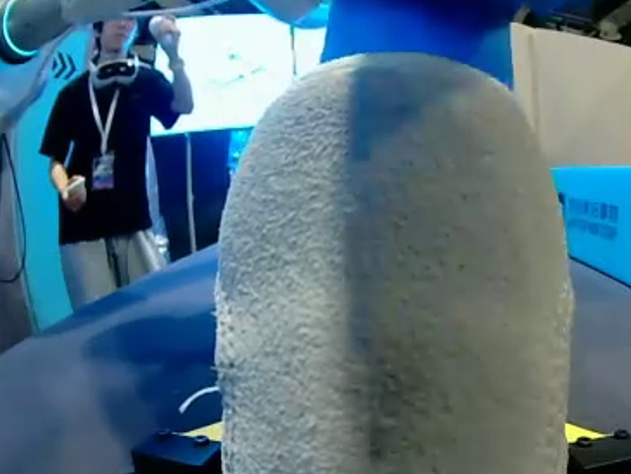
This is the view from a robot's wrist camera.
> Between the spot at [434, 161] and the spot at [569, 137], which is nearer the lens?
The spot at [434, 161]
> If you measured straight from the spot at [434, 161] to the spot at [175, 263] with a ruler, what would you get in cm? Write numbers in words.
Fifty-eight centimetres
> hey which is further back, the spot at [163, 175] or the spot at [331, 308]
The spot at [163, 175]
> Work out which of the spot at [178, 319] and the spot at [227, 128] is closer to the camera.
The spot at [178, 319]
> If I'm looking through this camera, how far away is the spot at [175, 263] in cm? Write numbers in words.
Fifty-eight centimetres
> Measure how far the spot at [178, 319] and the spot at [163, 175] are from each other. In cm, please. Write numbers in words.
One hundred ninety-two centimetres
